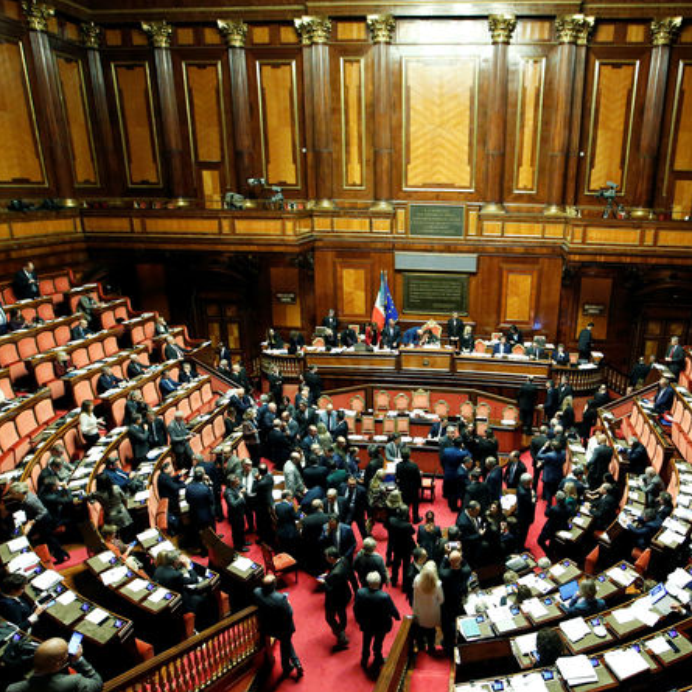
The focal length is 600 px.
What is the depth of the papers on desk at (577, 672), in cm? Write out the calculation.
Opposite edges: (559, 673), (594, 667)
Real size ≈ 29.5 cm
Size in pixels = √((594 - 559)² + (673 - 667)²) = 36 px
Depth = focal length · real size / size in pixels = 600 · 29.5 / 36 = 491.7 cm
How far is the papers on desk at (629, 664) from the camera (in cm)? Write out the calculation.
Opposite edges: (608, 668), (642, 653)
Real size ≈ 31.7 cm
Size in pixels = √((642 - 608)² + (668 - 653)²) = 37 px
Depth = focal length · real size / size in pixels = 600 · 31.7 / 37 = 514.1 cm
